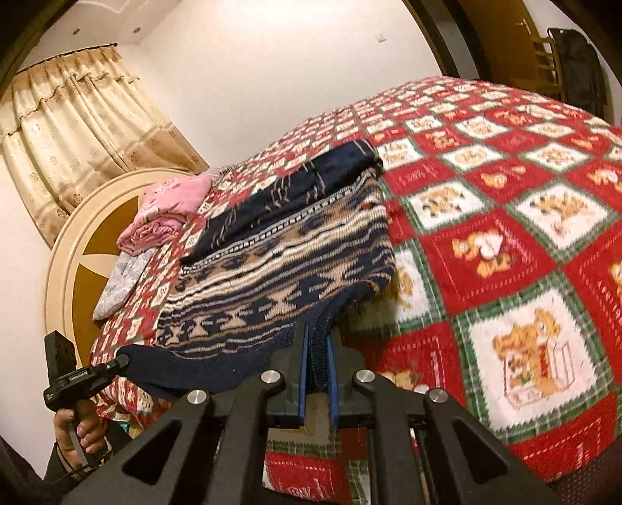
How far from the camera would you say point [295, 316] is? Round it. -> 0.23m
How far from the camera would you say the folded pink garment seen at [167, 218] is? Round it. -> 0.98m
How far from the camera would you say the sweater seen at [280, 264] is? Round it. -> 0.32m
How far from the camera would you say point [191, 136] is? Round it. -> 1.78m
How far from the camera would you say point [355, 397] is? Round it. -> 0.07m
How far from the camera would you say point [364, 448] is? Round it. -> 0.13m
